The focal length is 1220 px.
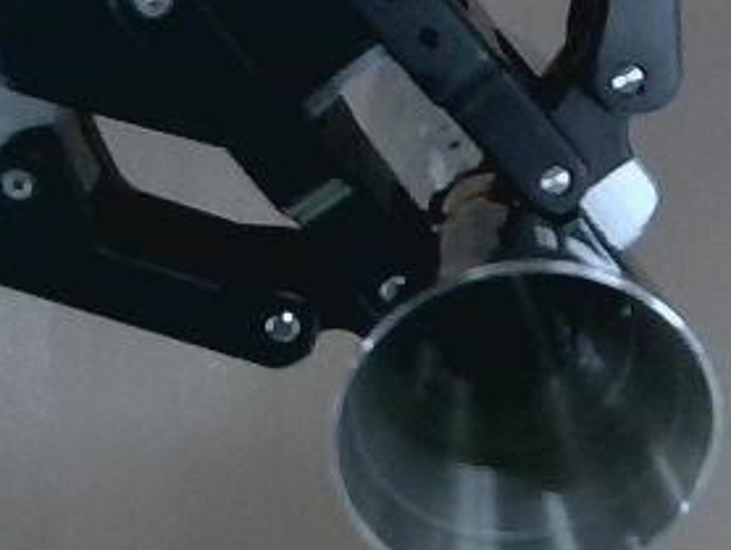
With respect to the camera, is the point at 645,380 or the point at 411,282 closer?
the point at 645,380

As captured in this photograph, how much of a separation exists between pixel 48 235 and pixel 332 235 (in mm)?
43

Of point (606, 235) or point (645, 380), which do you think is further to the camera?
point (606, 235)

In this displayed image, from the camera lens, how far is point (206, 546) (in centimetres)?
49.3

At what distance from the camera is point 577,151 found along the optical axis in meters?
0.19

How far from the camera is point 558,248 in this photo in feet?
0.55

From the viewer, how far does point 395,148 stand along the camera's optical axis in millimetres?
217

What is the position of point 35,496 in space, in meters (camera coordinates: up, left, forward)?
(-0.086, 0.128, 0.499)

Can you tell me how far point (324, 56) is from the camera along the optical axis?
179mm

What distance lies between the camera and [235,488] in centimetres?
48.6

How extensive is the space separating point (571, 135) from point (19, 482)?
0.37 m

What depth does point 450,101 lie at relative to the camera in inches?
7.12

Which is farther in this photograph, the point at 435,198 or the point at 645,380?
the point at 435,198

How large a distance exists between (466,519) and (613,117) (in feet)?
0.21

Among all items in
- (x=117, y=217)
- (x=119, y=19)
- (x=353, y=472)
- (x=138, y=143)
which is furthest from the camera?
(x=138, y=143)

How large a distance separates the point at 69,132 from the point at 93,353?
295 mm

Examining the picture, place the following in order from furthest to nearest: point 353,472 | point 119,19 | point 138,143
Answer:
point 138,143 > point 119,19 > point 353,472

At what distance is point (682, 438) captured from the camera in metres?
0.15

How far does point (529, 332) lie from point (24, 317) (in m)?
0.33

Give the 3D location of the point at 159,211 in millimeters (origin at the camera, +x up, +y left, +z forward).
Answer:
(11, 34, 208)

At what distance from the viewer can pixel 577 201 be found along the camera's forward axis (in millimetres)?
188

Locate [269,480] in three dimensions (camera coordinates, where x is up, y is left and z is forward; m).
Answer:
(-0.079, 0.036, 0.483)

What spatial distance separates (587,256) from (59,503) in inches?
14.86
